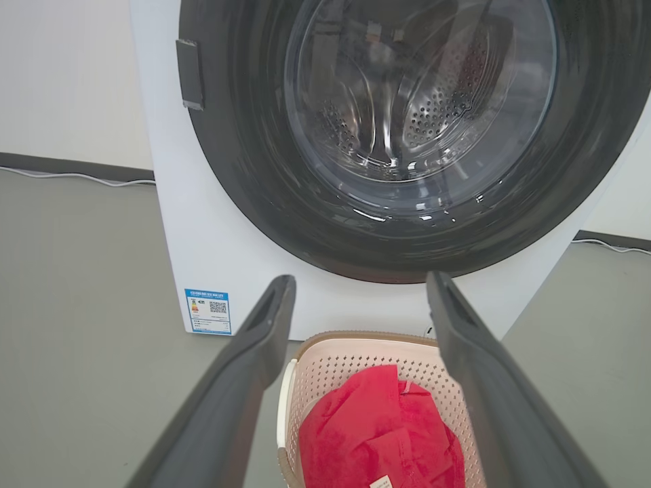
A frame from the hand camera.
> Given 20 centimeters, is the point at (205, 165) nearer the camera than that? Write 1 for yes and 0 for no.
0
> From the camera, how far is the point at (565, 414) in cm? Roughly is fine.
57 centimeters
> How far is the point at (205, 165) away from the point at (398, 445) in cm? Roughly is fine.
43 centimeters
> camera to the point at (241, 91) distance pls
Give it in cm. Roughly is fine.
34 centimeters
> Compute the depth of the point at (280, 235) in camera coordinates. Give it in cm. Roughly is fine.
44 centimeters
